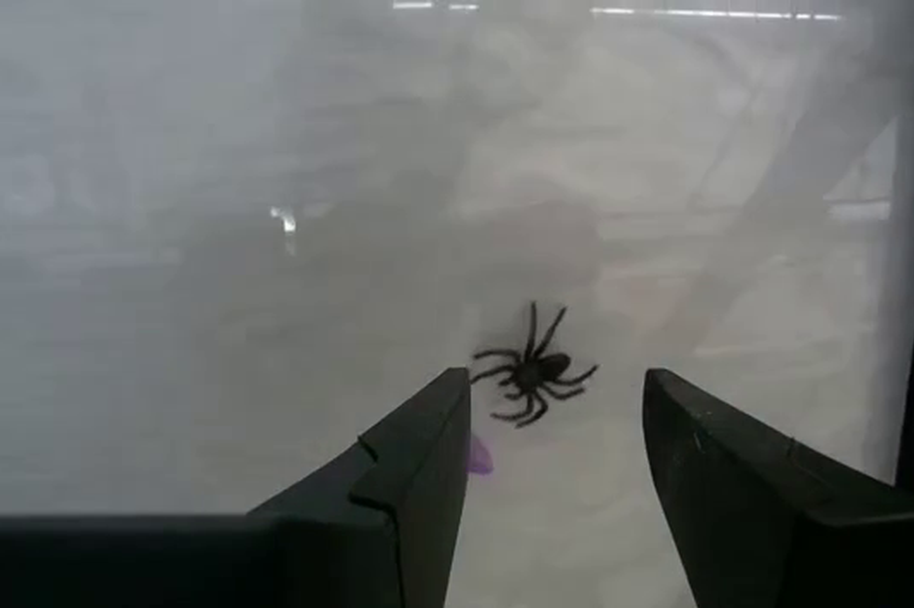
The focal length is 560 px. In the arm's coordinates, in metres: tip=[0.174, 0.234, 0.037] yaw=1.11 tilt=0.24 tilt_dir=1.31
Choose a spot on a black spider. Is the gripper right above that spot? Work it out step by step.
Black spider: pixel (533, 371)
Going straight down, the gripper lands at: (522, 334)
Error right in the picture ≈ 0.003 m
Error up in the picture ≈ -0.011 m
Picture right, in the arm's axes = (cos(yaw), sin(yaw)) = (cos(1.11), sin(1.11)) = (0.445, 0.896)
Picture up, in the arm's axes = (-sin(yaw), cos(yaw)) = (-0.896, 0.445)
Move = error right × picture right + error up × picture up = 0.003 × (0.445, 0.896) + (-0.011) × (-0.896, 0.445) = (0.011, -0.002) m
Goal = tip + move = (0.174, 0.234) + (0.011, -0.002) = (0.185, 0.232) m
Distance to move = √(0.011² + (-0.002)²) = 0.011 m
Lined up (within 0.02 m)? 0.011 < 0.02, so yes
